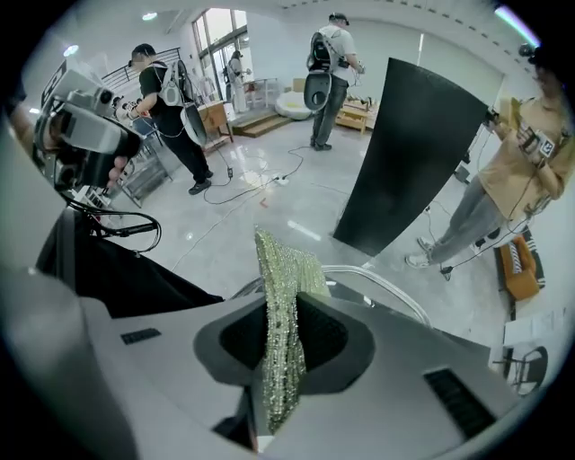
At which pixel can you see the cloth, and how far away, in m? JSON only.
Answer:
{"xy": [283, 297], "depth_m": 0.091}

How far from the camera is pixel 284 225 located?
3.740 ft

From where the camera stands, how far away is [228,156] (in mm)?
1930

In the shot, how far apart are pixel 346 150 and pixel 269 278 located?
237.1 centimetres

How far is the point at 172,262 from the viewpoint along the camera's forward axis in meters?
0.957

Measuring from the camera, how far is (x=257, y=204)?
50.94 inches

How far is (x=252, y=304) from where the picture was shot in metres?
0.080

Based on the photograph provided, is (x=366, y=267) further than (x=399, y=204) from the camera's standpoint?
Yes

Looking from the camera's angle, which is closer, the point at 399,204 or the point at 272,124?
the point at 399,204

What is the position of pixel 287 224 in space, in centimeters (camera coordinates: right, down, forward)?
(-0.6, -1.8, 114.9)

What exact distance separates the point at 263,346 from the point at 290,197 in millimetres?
1307

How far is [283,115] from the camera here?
2.711m

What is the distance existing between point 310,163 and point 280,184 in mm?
562

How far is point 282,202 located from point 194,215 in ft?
3.090

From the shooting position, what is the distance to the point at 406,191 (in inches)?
18.49

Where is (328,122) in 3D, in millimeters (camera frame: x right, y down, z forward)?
(533, -1361, 1474)

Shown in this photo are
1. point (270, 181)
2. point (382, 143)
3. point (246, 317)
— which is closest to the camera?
point (246, 317)

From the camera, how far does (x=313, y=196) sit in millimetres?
1325
